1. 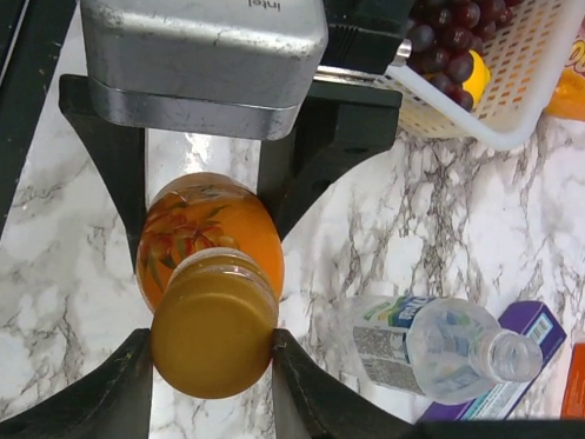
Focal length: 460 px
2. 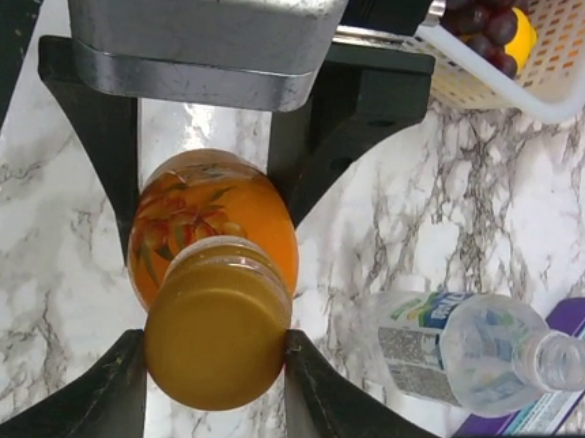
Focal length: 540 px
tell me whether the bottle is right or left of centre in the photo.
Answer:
right
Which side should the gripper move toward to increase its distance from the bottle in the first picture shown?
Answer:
left
